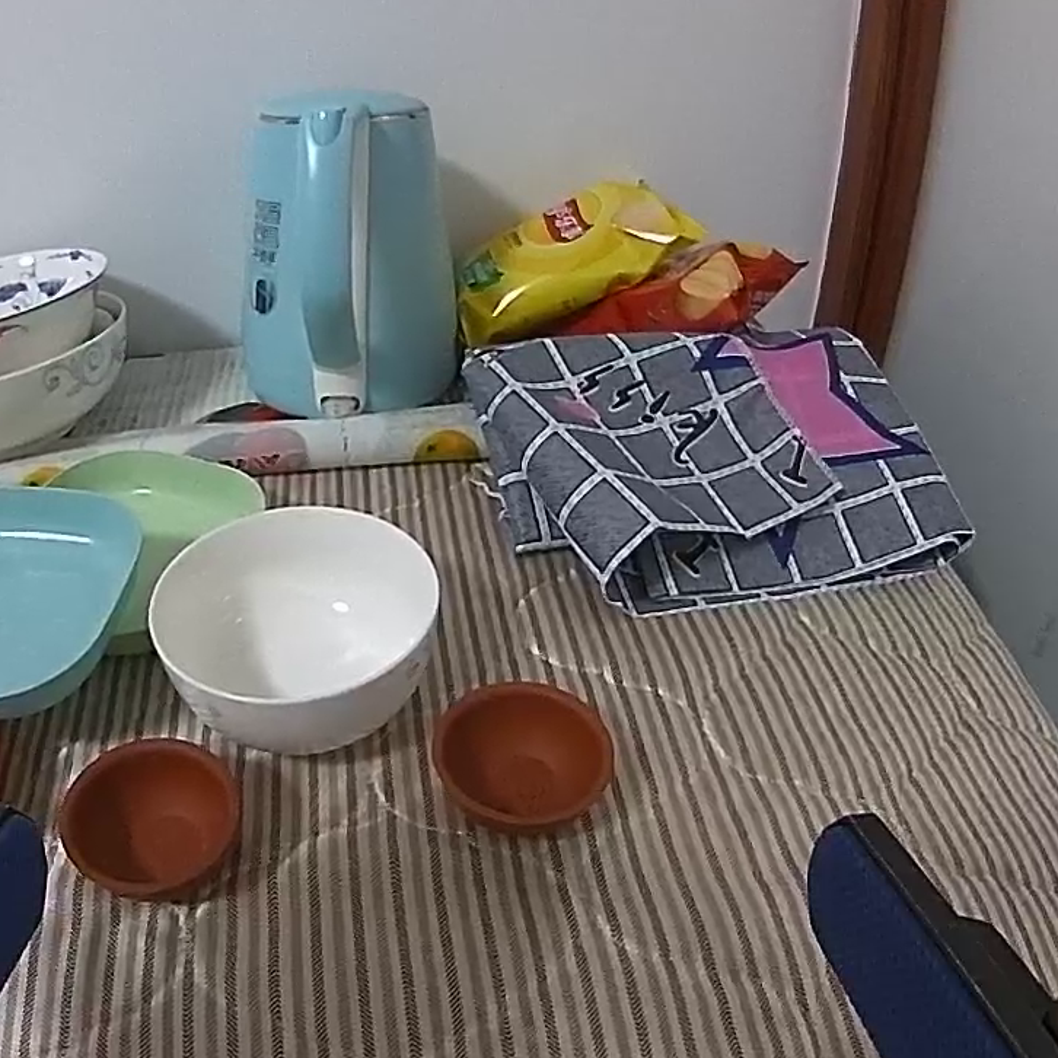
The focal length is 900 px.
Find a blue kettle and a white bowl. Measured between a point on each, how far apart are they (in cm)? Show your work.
Blue kettle: at (350, 325), depth ≈ 48.6 cm
White bowl: at (293, 621), depth ≈ 41.6 cm
Gap across the image ≈ 16.0 cm
Depth gap = 48.6 - 41.6 = 7.0 cm
Total distance = sqrt(gap across the image^2 + depth gap^2) = sqrt(16.0^2 + 7.0^2) = 17.5 cm
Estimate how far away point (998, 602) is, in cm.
57.6
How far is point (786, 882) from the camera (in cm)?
32.3
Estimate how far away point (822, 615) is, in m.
0.445
